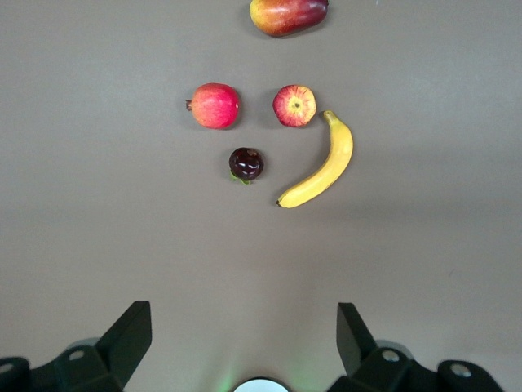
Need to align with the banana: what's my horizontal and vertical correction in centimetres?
right 11.0 cm, up 5.9 cm

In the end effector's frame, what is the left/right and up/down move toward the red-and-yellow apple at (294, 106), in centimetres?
right 6.0 cm, up 18.0 cm

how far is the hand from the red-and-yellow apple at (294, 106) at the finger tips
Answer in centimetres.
about 40.6 cm

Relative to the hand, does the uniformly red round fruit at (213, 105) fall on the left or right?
left

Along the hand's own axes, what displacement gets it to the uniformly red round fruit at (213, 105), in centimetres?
left 7.1 cm, up 18.2 cm, forward 35.9 cm

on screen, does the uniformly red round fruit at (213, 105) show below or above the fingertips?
above

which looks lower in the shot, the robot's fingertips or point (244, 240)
the robot's fingertips

